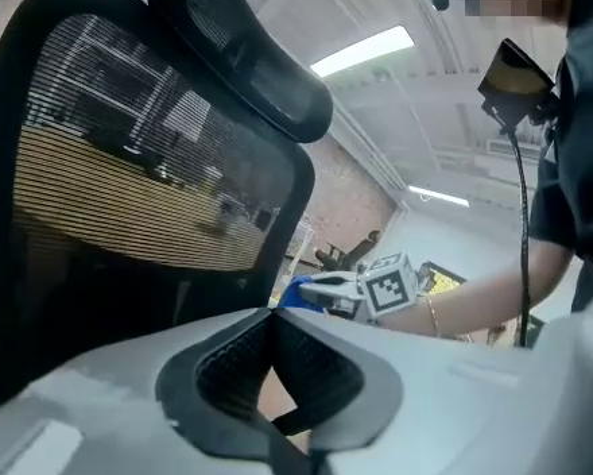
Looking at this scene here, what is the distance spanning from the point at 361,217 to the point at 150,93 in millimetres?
4638

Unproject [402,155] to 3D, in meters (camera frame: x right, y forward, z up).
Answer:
(2.041, 3.513, 1.471)

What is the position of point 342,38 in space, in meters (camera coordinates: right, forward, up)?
(0.636, 1.703, 2.253)

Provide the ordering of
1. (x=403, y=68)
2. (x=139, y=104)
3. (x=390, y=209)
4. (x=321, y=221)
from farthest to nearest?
(x=390, y=209) → (x=321, y=221) → (x=403, y=68) → (x=139, y=104)

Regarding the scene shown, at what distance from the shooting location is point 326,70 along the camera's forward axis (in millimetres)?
1756

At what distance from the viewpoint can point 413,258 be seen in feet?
14.503

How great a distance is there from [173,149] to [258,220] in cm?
20.0

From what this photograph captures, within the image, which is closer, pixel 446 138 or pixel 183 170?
pixel 183 170

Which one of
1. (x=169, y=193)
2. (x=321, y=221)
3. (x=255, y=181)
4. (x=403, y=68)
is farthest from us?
(x=321, y=221)

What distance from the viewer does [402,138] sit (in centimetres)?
299.9

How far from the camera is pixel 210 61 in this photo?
18.1cm

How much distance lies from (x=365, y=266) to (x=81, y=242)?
0.403 m

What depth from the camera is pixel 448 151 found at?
2.573m

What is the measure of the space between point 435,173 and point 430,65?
7.554 feet

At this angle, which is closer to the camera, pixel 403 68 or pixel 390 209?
pixel 403 68

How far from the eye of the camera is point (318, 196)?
143.68 inches

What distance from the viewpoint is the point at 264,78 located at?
0.828ft

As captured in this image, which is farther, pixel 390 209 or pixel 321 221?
pixel 390 209

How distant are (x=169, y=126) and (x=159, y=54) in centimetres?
8.4

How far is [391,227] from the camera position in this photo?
4.908 metres

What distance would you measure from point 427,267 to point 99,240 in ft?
15.209

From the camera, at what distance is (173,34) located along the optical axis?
0.130m

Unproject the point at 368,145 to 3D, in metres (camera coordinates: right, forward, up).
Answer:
(1.290, 3.263, 1.557)
